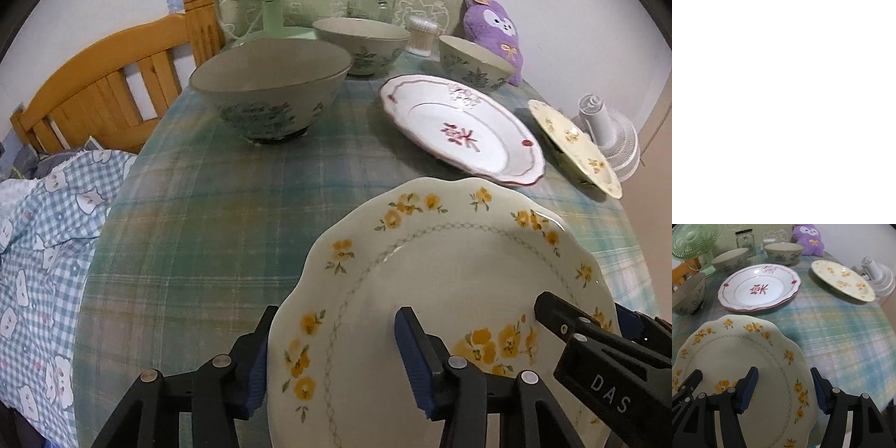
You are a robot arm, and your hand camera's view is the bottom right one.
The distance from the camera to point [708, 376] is 0.116 m.
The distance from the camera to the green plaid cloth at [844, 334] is 0.175 m.
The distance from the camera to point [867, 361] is 0.150 m.
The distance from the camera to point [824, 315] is 0.193 m.
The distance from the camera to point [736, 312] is 0.192 m.
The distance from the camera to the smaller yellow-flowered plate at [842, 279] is 0.266 m.
